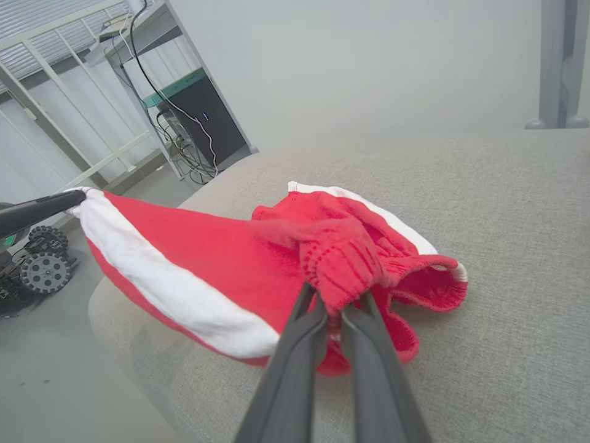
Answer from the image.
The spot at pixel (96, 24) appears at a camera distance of 2128 millimetres.
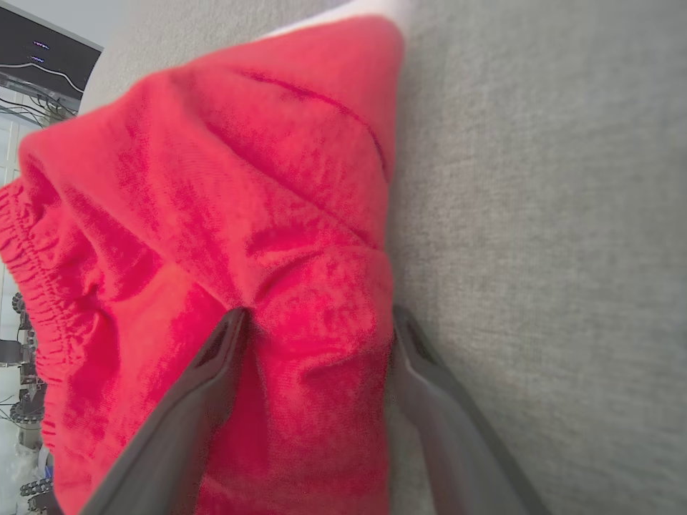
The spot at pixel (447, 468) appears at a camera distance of 64 millimetres.
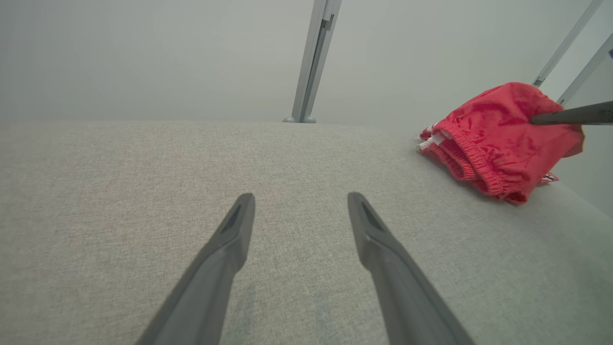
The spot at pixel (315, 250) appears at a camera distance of 183 millimetres.
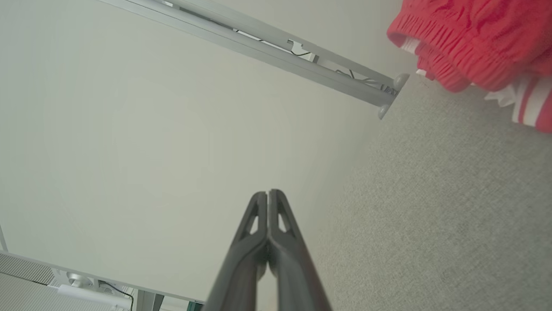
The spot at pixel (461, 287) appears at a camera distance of 165 millimetres.
